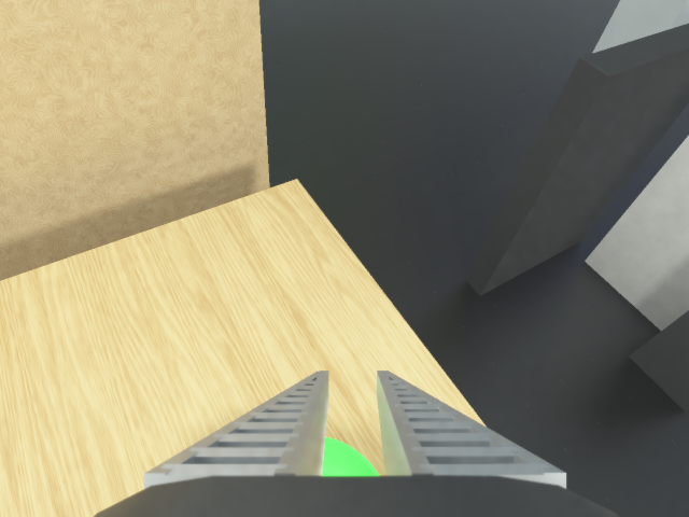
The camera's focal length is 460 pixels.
What's the range from the camera to pixel (x=376, y=63)?
a. 2606mm b. 5686mm c. 12406mm d. 1194mm
a.
How much farther than pixel (x=282, y=372) is pixel (x=628, y=100) from the camera?
a. 662mm b. 1381mm c. 318mm
a.
Estimate how far from the lens pixel (x=92, y=475) is.
a. 402mm b. 265mm
a.
Say the depth of pixel (x=81, y=405).
a. 963mm b. 437mm c. 649mm
b.
